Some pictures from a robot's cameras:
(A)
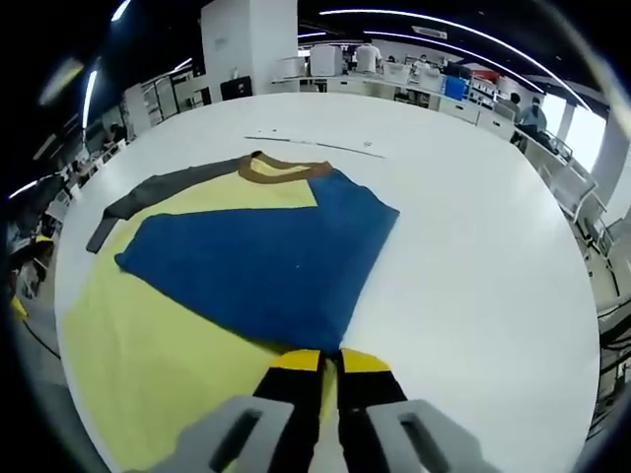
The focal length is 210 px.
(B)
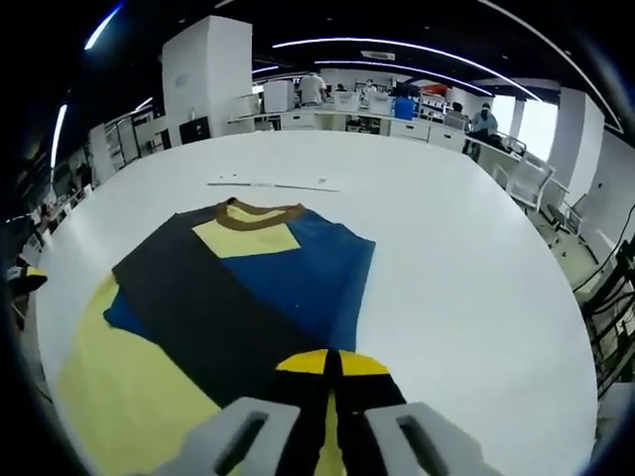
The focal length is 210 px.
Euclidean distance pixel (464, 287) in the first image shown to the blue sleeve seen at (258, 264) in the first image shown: 169 millimetres
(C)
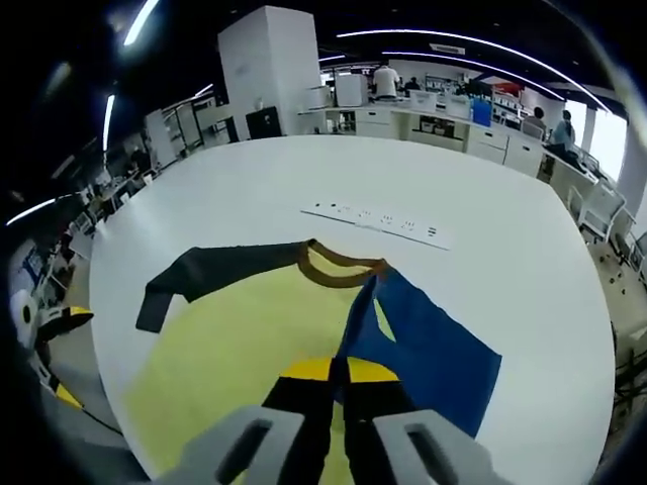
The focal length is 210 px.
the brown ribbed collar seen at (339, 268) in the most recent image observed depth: 300 millimetres
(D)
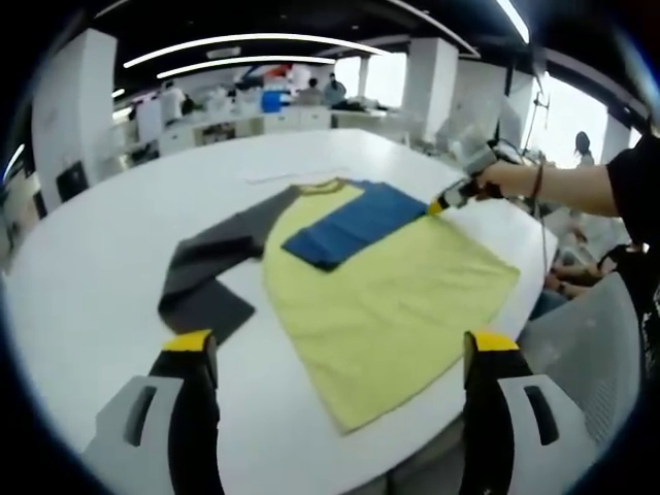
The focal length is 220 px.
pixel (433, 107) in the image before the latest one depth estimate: 1499 millimetres
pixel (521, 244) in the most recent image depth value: 371 millimetres
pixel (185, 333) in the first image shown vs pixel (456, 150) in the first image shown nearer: pixel (185, 333) in the first image shown
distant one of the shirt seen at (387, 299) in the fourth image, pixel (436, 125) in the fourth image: pixel (436, 125) in the fourth image
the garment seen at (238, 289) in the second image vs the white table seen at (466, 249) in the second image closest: the garment
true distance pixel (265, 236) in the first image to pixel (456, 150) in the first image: 413 millimetres
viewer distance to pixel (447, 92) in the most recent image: 3229 millimetres
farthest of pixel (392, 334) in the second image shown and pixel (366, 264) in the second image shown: pixel (366, 264) in the second image shown
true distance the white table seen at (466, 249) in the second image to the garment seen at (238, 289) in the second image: 274 millimetres
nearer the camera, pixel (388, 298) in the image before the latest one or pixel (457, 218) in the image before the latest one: pixel (388, 298) in the image before the latest one
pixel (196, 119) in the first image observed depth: 648 millimetres
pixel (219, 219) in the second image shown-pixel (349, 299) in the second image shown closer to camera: pixel (349, 299) in the second image shown
